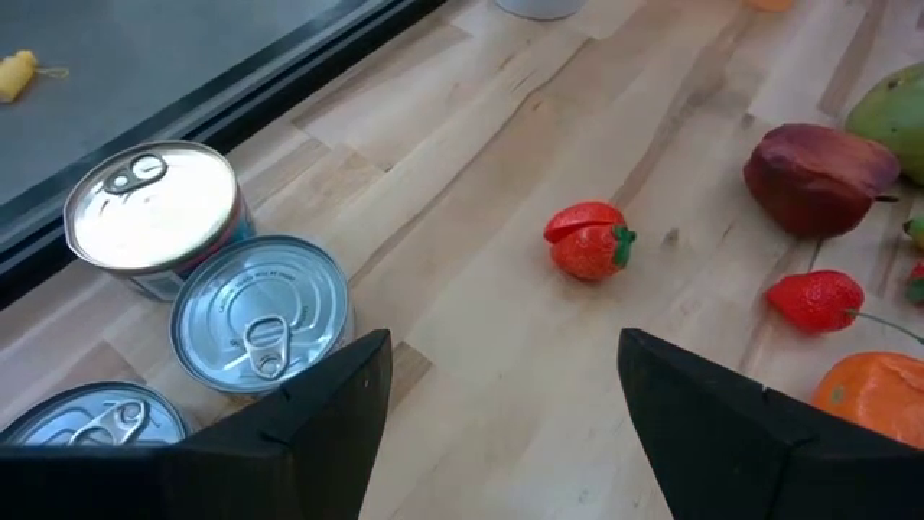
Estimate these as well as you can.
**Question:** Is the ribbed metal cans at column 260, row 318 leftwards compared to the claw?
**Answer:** Yes.

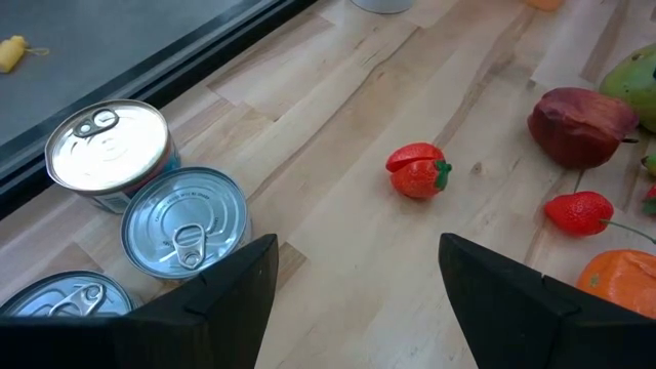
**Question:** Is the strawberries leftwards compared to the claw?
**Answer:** No.

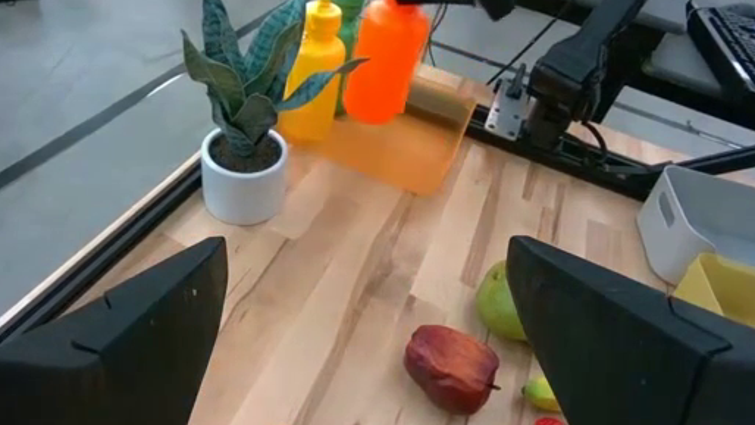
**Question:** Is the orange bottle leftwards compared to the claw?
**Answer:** No.

